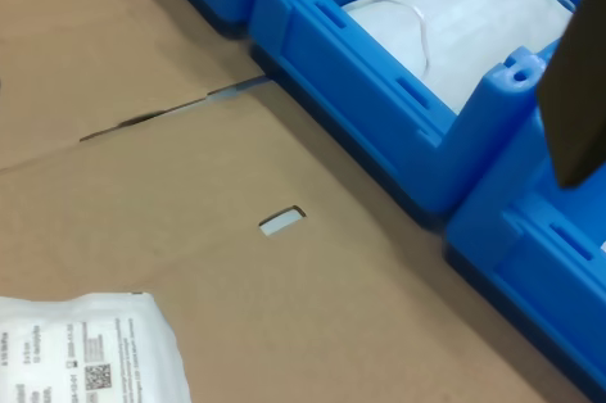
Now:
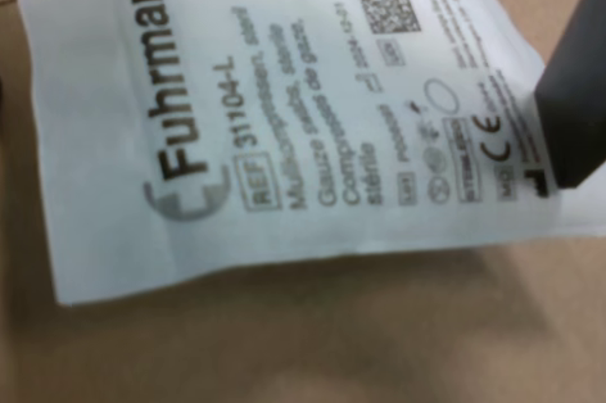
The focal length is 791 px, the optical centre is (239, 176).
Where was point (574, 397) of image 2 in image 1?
out of view
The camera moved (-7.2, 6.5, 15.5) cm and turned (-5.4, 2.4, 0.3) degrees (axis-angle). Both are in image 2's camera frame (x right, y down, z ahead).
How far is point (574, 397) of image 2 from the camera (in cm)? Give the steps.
In image 1: out of view, so can't triangulate
Depth ≈ 12.6 cm
